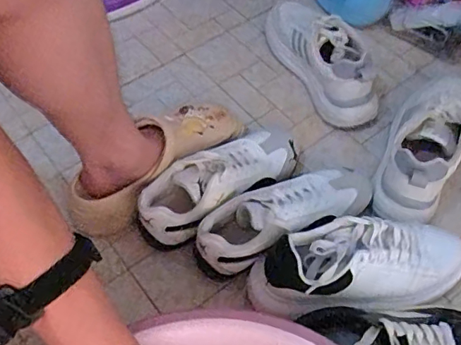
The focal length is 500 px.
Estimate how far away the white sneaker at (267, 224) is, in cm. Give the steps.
Opposite edges: (197, 261), (364, 176)
True size parallel to the image plane ≈ 24.8 cm
Size in the image = √((364 - 197)² + (261 - 176)²) = 187 px
Distance from the camera = focal length · true size / size in the image = 500 · 24.8 / 187 = 66.3 cm
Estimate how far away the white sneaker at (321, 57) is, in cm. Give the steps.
Opposite edges: (282, 2), (372, 121)
True size parallel to the image plane ≈ 24.3 cm
Size in the image = √((372 - 282)² + (121 - 2)²) = 149 px
Distance from the camera = focal length · true size / size in the image = 500 · 24.3 / 149 = 81.5 cm
